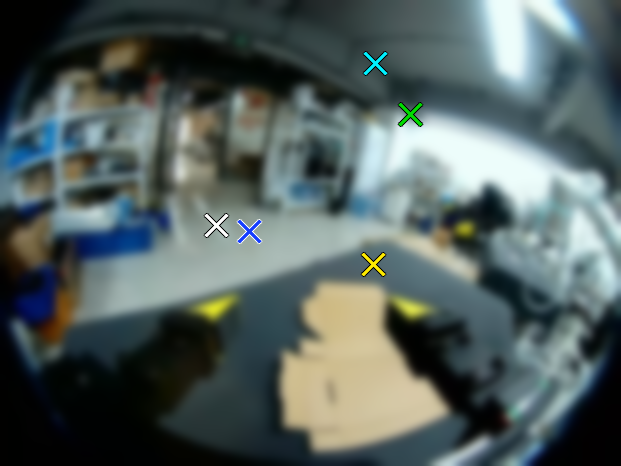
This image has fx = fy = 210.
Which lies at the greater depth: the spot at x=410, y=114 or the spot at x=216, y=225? I think the spot at x=410, y=114.
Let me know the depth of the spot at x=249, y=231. Roughly 2.4 m.
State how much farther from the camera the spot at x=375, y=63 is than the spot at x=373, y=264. About 2.5 m.
